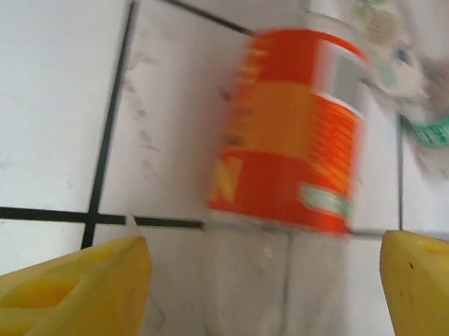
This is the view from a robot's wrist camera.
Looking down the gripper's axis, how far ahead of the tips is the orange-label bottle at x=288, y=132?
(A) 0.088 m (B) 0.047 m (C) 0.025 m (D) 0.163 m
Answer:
B
